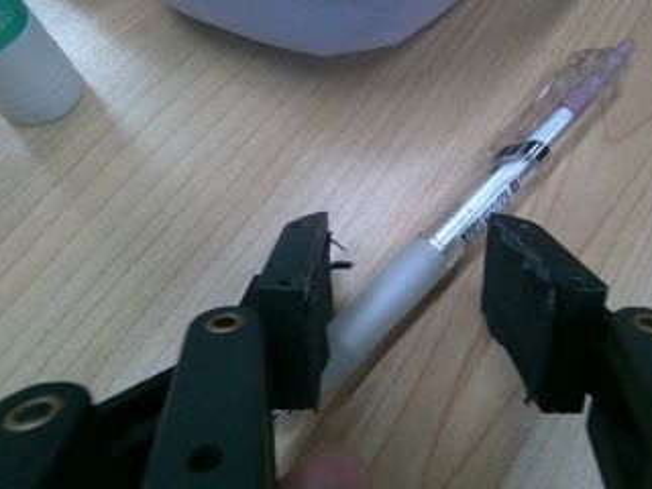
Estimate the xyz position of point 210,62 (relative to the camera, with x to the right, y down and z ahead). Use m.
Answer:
(-0.037, -0.059, 0.147)

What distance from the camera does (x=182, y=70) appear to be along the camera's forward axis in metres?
0.15

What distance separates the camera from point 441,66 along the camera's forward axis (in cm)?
13.9

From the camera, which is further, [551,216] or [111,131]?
[111,131]

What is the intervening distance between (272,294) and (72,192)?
0.290 ft

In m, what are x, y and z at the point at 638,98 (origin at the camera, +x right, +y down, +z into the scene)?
(0.097, -0.045, 0.128)

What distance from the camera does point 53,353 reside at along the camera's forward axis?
111 millimetres

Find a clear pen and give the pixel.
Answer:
(502,170)

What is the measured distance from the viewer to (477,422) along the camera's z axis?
0.315 feet

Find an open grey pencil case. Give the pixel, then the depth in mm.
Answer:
[310,21], 118 mm

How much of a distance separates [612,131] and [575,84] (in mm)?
18

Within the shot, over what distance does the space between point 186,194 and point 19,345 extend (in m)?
0.05

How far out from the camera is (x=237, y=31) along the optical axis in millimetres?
134

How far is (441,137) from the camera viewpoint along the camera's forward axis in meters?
0.13

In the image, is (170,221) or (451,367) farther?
(170,221)

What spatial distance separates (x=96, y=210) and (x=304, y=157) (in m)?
0.06

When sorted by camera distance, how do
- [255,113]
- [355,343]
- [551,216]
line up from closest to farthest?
[355,343], [551,216], [255,113]

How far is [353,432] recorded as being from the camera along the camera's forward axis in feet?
0.32

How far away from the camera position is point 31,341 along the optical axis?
0.11 meters

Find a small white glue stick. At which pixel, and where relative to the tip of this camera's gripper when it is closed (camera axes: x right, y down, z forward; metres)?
(3, 51), offset (-0.102, -0.051, 0.009)
